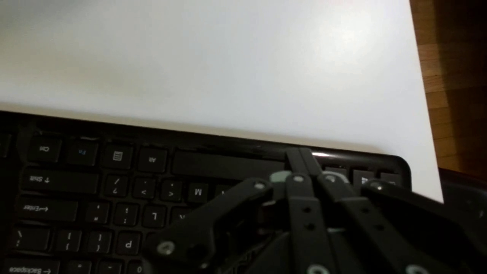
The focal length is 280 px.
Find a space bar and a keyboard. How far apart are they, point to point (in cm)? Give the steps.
Space bar: pixel (228, 165), depth ≈ 20.9 cm
Keyboard: pixel (60, 183), depth ≈ 19.0 cm
Offset in the image plane ≈ 11.3 cm
Depth offset = 20.9 − 19.0 = 1.9 cm
Straight-line distance = √(offset in the image plane² + depth offset²) = √(11.3² + 1.9²) = 11.5 cm
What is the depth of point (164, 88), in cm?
22.5
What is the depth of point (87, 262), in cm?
18.5
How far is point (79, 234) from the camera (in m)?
0.186
